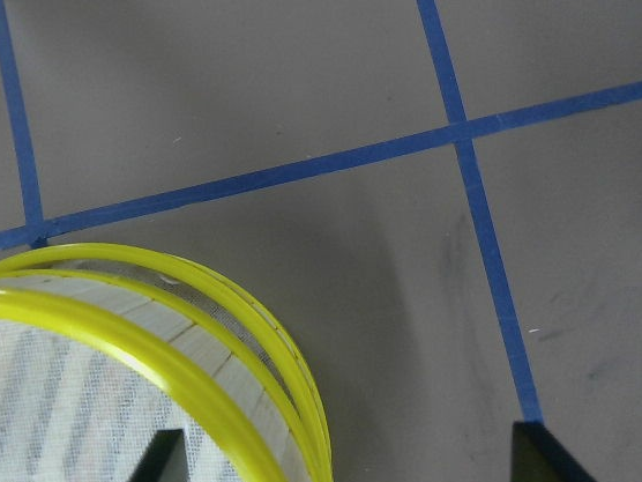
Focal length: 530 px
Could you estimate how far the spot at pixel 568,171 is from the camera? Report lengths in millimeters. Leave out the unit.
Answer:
293
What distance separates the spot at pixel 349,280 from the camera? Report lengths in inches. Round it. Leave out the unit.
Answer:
11
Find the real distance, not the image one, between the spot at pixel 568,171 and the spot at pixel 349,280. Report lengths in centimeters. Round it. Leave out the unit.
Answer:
13
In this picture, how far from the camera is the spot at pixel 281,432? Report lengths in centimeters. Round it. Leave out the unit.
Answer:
19
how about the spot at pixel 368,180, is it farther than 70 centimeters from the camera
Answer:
No.
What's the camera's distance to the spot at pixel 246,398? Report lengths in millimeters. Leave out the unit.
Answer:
181
